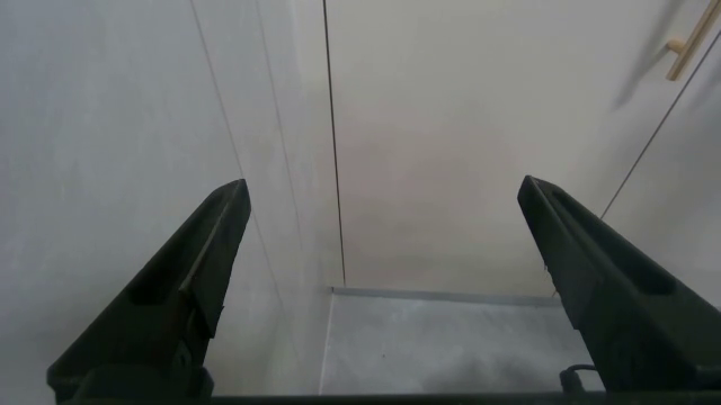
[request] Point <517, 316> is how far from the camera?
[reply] ~30.3 inches.
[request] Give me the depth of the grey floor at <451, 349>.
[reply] ~28.6 inches.
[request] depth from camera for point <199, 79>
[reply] ~7.6 inches.
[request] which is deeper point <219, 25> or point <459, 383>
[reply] Point <459, 383>.
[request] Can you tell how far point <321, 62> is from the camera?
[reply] ~16.4 inches.
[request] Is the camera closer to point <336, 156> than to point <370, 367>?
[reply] Yes.
